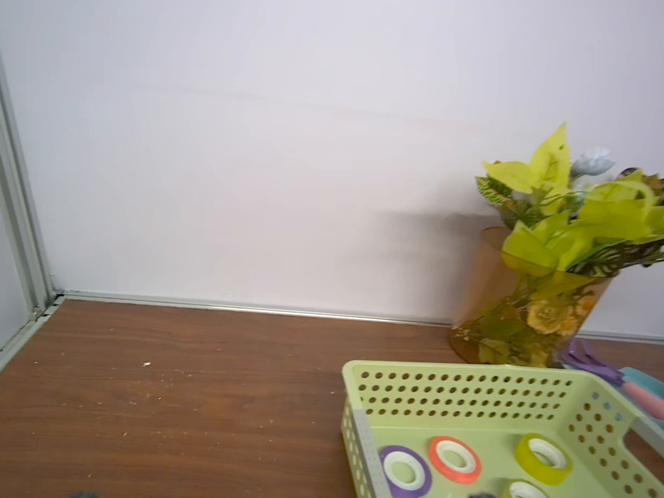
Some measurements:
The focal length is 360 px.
Pixel <153, 179> appears at a camera distance of 51.8cm.
The direct distance between pixel <111, 394> and pixel <1, 143> works out to 34.5cm.
Taking depth into account, pixel <478, 96> and pixel <178, 334> are 51.8cm apart.
